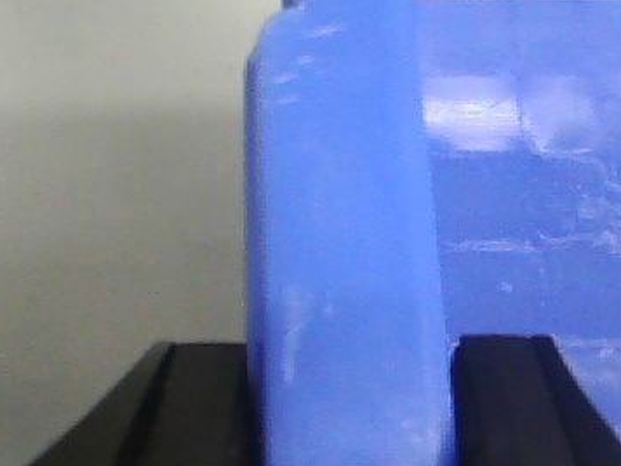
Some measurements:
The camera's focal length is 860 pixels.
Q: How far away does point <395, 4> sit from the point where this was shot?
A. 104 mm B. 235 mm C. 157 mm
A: A.
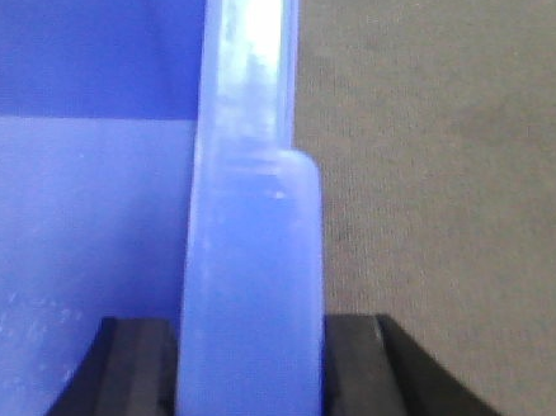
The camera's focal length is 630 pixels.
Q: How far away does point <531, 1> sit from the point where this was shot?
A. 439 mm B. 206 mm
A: A.
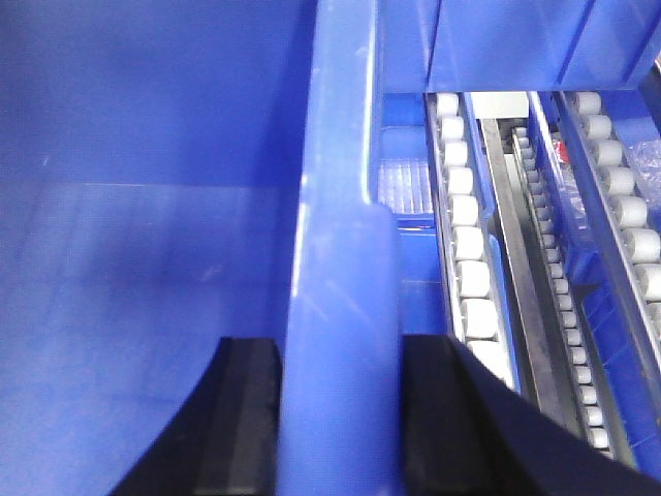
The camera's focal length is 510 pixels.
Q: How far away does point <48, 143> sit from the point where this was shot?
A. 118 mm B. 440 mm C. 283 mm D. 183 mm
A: C.
